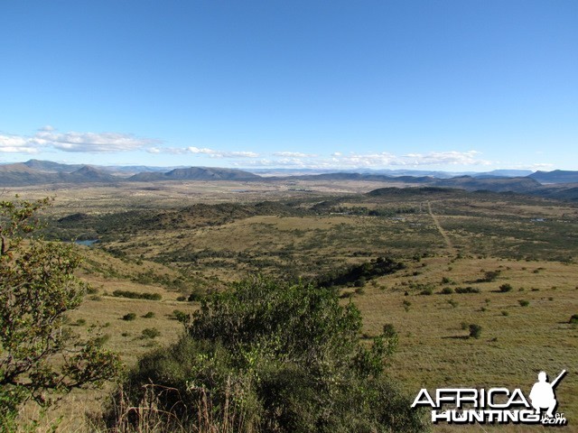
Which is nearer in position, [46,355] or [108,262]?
[46,355]

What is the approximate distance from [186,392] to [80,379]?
3347 millimetres

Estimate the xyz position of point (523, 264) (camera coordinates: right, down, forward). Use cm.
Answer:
(3991, 823, 5894)

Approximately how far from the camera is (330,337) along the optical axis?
47.2ft

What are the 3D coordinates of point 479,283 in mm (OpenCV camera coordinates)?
(25183, 8913, 45844)

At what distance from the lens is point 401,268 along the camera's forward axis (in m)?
60.1

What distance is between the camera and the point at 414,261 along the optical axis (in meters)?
65.0

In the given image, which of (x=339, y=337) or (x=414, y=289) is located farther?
(x=414, y=289)

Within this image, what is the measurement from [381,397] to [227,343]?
281 inches

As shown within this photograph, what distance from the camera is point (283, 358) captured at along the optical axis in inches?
519

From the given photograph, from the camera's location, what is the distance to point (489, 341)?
25391mm

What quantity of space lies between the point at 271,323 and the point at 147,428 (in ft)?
31.6

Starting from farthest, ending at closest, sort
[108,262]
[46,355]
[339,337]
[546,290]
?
[108,262] > [546,290] > [339,337] > [46,355]

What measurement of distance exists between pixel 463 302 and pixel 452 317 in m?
5.83

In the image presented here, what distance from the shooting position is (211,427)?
5.78m

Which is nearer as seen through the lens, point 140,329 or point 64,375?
point 64,375

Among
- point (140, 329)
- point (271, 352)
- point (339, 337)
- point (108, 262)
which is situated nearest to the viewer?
point (271, 352)

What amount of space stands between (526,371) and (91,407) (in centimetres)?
2175

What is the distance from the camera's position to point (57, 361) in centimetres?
1961

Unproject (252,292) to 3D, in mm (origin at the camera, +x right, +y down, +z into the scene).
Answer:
(-1830, 3818, 17312)

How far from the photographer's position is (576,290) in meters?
38.5

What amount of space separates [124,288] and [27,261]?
41475 millimetres

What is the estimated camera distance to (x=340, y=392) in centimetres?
958
